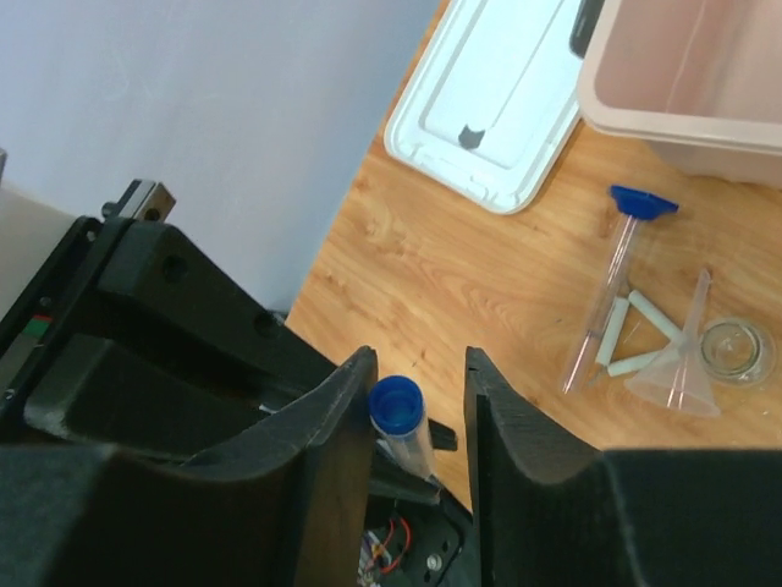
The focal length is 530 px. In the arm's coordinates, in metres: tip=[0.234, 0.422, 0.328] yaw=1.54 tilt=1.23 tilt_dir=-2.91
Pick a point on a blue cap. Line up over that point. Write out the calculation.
Blue cap: pixel (395, 405)
Going straight down, the gripper lands at: (679, 410)
Gap right in the picture: about 0.006 m (measured in the arm's xy plane; from this camera angle, the point appears left of the landing spot)
Gap up in the picture: about -0.014 m
Picture right, in the arm's axes = (cos(yaw), sin(yaw)) = (cos(1.54), sin(1.54)) = (0.031, 1.000)
Picture up, in the arm's axes = (-sin(yaw), cos(yaw)) = (-1.000, 0.031)
Move = gap right * picture right + gap up * picture up = 0.006 * (0.031, 1.000) + (-0.014) * (-1.000, 0.031) = (0.014, 0.006) m
New position = tip + move = (0.234, 0.422) + (0.014, 0.006) = (0.248, 0.428) m
Distance to move = sqrt(0.014^2 + 0.006^2) = 0.015 m
Lined up to begin with (within 0.02 m)? 0.015 < 0.02, so yes
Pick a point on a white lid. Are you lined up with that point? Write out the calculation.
White lid: pixel (491, 110)
Going straight down, the gripper lands at: (679, 410)
Gap right in the picture: about -0.141 m
Gap up in the picture: about 0.302 m
Picture right, in the arm's axes = (cos(yaw), sin(yaw)) = (cos(1.54), sin(1.54)) = (0.031, 1.000)
Picture up, in the arm's axes = (-sin(yaw), cos(yaw)) = (-1.000, 0.031)
Move = gap right * picture right + gap up * picture up = -0.141 * (0.031, 1.000) + 0.302 * (-1.000, 0.031) = (-0.306, -0.132) m
New position = tip + move = (0.234, 0.422) + (-0.306, -0.132) = (-0.072, 0.290) m
Distance to move = sqrt((-0.306)^2 + (-0.132)^2) = 0.333 m
Lined up (within 0.02 m)? 0.333 >= 0.02, so no
